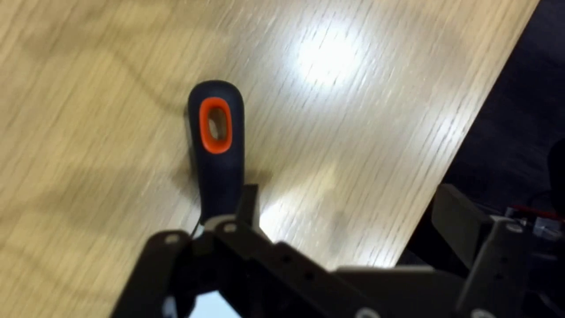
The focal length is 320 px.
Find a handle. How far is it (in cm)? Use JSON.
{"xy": [214, 95], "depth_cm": 18.5}
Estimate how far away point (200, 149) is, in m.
0.201
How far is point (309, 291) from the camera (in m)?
0.079
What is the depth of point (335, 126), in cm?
26.3
